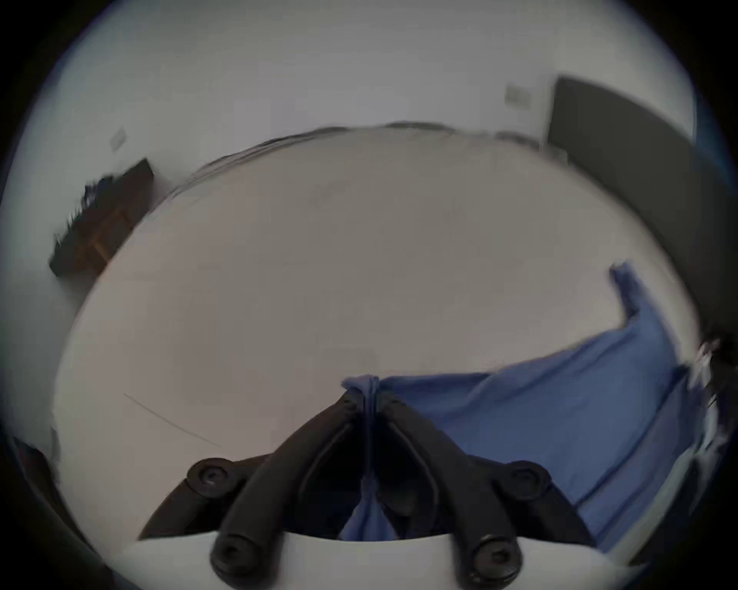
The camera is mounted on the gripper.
Is the surface at (x=188, y=240) farther from the camera than the surface at (x=238, y=134)? Answer yes or no.
=> No
Depth estimate for the surface at (x=459, y=287), please. (Unit: millimeters)
=> 254
i need the depth for the surface at (x=332, y=333)
(Unit: millimeters)
=> 221
How far do you reckon the surface at (x=467, y=164) is from the surface at (x=195, y=419)? (Unit: millimeters)
=> 810
Depth ordering question: the surface at (x=195, y=419) in front of the surface at (x=467, y=164) relative to the camera? Answer yes or no.
=> Yes
Depth reading at the surface at (x=525, y=202)? (Unit: millimeters)
=> 409
Work out how far the surface at (x=332, y=333) is from the surface at (x=238, y=134). (Unit: millimeters)
=> 1115
